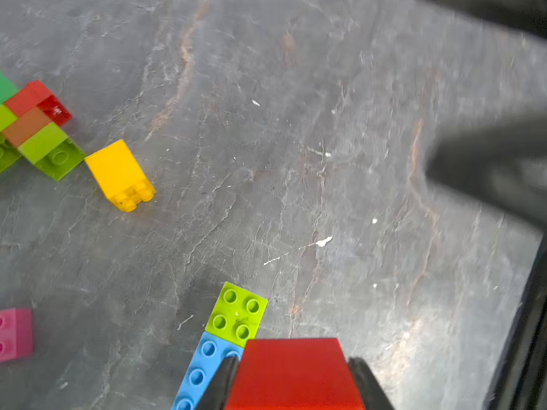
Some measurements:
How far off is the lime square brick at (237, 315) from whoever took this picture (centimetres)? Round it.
20

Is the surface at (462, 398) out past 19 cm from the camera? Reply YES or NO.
YES

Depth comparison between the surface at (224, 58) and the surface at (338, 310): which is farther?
surface at (224, 58)

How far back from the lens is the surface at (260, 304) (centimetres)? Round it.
20

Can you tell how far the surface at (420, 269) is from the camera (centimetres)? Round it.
28

